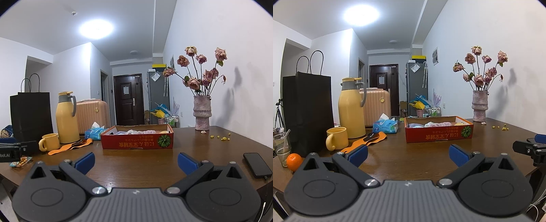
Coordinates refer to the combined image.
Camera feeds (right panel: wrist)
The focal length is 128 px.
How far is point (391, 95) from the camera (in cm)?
491.4
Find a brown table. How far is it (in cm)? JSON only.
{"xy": [409, 158], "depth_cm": 40.6}
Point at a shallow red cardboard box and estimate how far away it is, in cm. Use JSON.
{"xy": [439, 135], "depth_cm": 54.1}
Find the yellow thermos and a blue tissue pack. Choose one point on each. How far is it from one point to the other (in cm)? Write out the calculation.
Yellow thermos: at (351, 109), depth ≈ 57.0 cm
Blue tissue pack: at (385, 126), depth ≈ 67.7 cm
Gap in the image plane ≈ 17.9 cm
Depth gap = 67.7 − 57.0 = 10.7 cm
Distance = √(gap in the image plane² + depth gap²) = √(17.9² + 10.7²) = 20.9 cm
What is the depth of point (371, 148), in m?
0.494
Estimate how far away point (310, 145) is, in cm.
36.4
